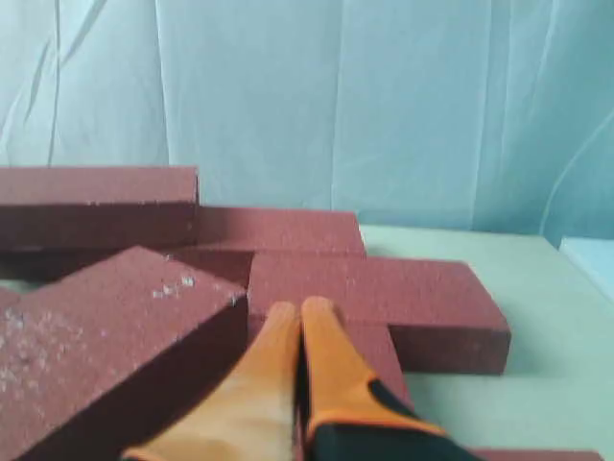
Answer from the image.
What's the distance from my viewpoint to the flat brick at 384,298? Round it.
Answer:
0.43 m
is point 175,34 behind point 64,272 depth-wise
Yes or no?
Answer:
yes
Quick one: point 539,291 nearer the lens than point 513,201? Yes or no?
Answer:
yes
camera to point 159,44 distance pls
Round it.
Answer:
0.63 m
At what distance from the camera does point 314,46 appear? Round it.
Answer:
0.63 m
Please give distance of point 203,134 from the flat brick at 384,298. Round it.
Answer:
0.38 m
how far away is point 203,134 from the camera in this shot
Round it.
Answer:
0.67 m
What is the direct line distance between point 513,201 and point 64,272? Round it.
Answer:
0.60 m
